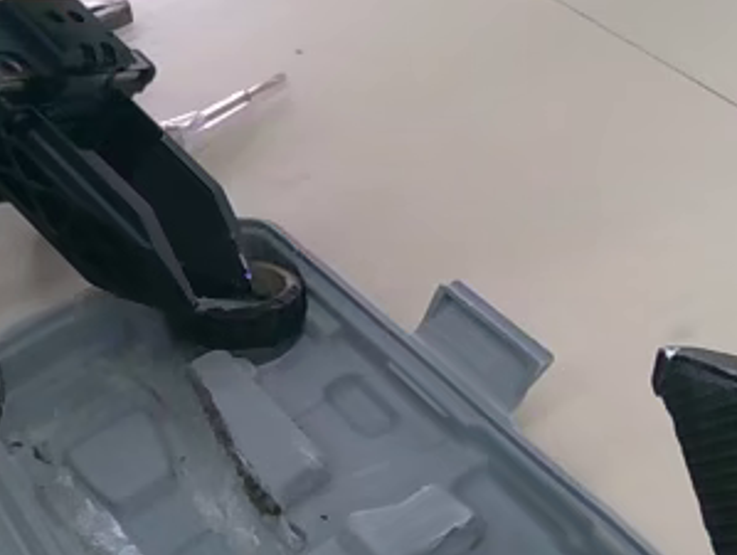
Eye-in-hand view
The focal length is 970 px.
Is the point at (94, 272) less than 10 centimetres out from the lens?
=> No.
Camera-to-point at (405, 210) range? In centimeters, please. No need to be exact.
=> It's about 35 centimetres away.
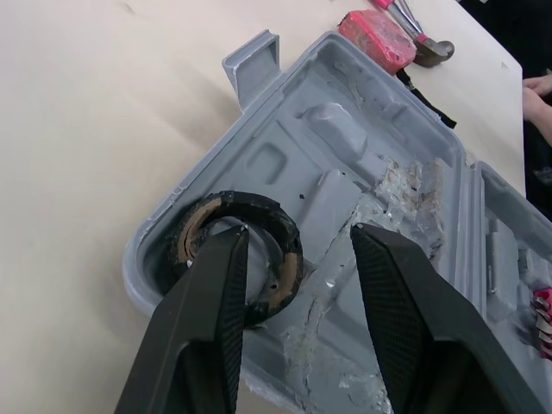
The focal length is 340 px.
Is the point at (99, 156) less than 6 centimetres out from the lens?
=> No.
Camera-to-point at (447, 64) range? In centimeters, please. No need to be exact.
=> It's about 32 centimetres away.
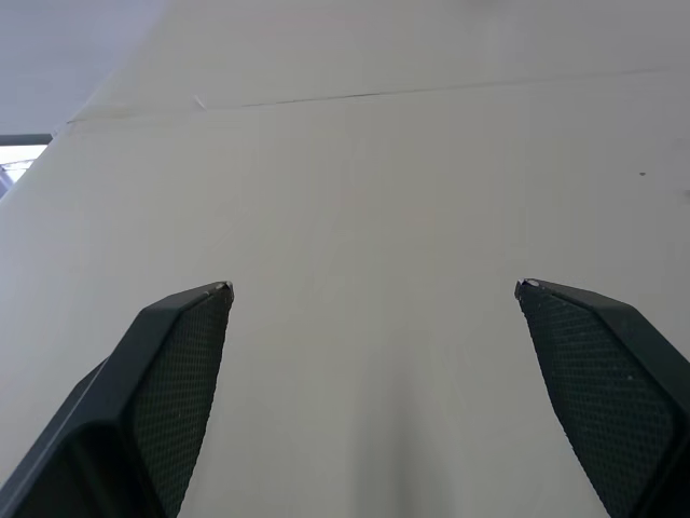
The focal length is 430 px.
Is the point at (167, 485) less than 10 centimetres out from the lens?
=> Yes.
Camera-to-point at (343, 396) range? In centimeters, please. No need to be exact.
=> It's about 16 centimetres away.
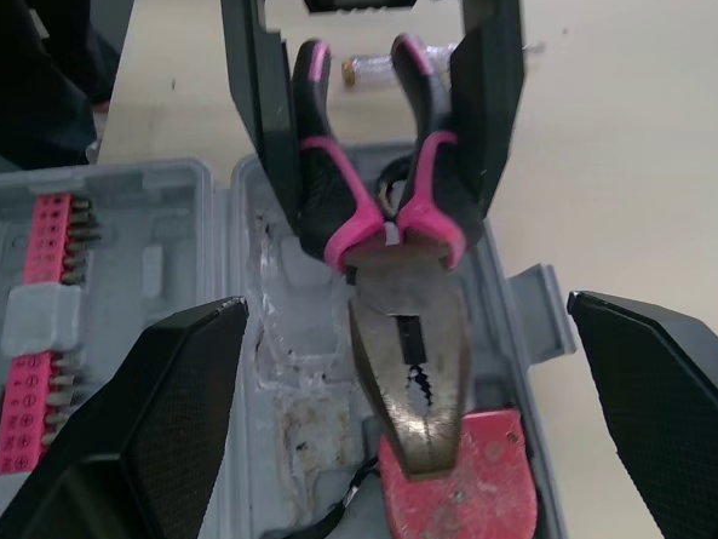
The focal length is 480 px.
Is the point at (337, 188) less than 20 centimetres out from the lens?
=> Yes.
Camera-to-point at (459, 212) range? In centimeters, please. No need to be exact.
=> It's about 13 centimetres away.
